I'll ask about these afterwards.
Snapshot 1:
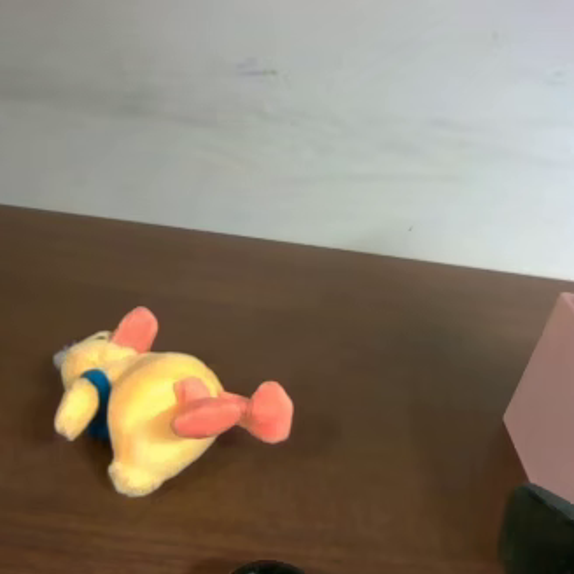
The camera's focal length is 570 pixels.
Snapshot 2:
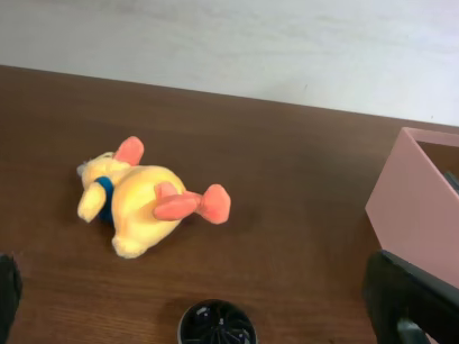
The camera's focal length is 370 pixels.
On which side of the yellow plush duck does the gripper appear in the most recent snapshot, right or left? Right
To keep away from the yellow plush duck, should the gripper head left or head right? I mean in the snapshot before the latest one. Right
